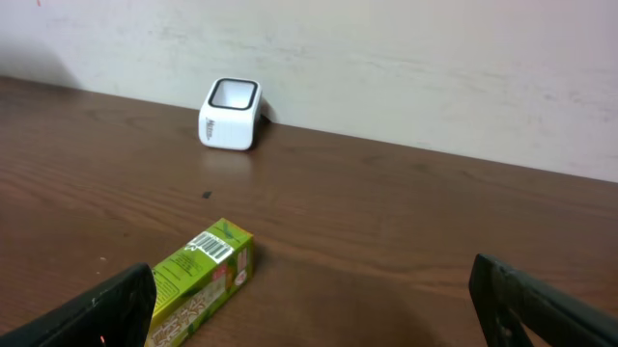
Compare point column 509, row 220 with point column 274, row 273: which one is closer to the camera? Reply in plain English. Point column 274, row 273 is closer to the camera.
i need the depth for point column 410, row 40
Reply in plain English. Estimated at 49.1 centimetres.
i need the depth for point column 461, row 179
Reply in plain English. 49.3 centimetres, roughly.
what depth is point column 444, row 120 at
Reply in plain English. Depth: 53.8 centimetres.
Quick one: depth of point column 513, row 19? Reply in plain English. The camera is 44.8 centimetres from point column 513, row 19.
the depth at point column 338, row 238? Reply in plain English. Estimated at 35.1 centimetres.
